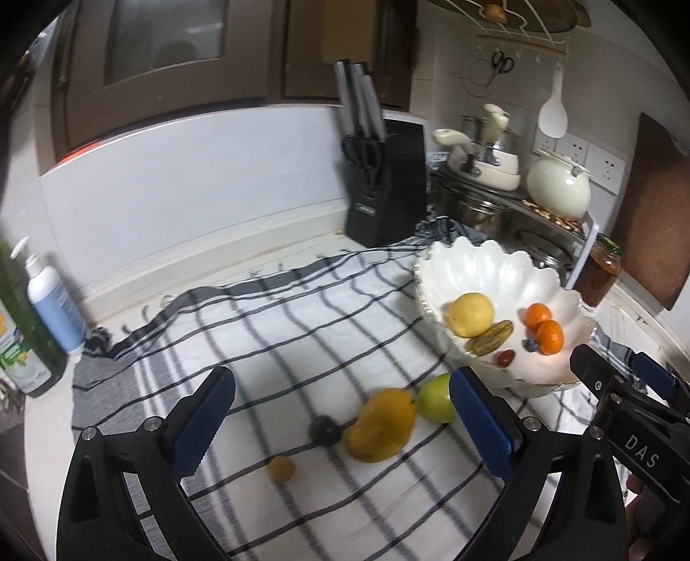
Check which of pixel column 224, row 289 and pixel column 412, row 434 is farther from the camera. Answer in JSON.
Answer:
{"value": "pixel column 224, row 289"}
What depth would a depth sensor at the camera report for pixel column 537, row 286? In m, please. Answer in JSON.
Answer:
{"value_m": 0.355}
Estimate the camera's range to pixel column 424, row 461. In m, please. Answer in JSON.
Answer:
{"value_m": 0.197}
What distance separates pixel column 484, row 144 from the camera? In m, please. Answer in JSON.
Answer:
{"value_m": 0.427}
